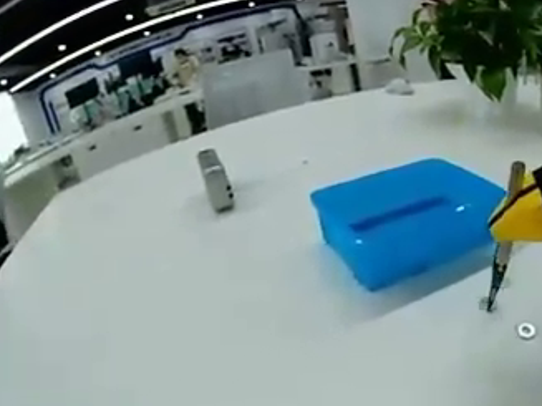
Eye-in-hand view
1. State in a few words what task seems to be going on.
Picking up small metal parts
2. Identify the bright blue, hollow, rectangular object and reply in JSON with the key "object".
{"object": "plastic bin"}
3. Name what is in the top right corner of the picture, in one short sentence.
It is a green leafy plant.
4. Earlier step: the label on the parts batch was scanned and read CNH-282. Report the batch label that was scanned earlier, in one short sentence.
The scanned batch label was CNH-282.
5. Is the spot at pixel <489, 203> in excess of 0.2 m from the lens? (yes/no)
Yes
